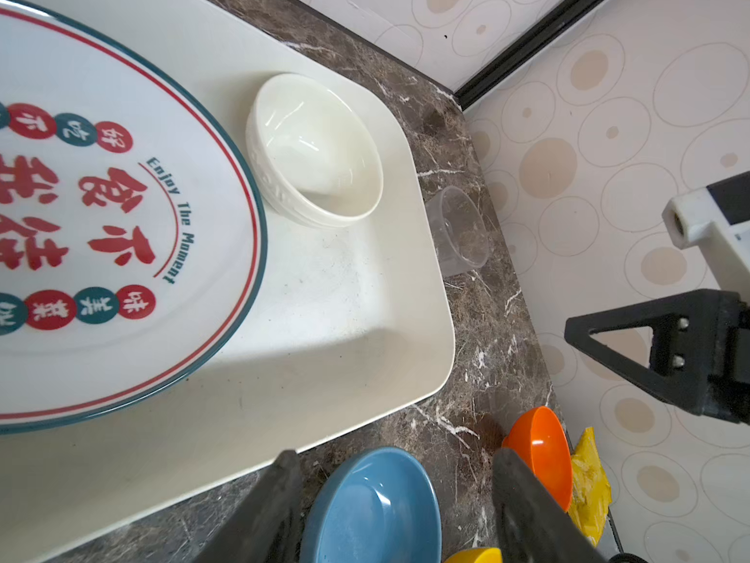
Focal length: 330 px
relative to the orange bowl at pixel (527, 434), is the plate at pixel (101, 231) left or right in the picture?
Left.
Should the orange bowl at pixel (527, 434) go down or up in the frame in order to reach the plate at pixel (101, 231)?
Up.
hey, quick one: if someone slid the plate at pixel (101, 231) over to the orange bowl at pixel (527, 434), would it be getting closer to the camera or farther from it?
Farther.
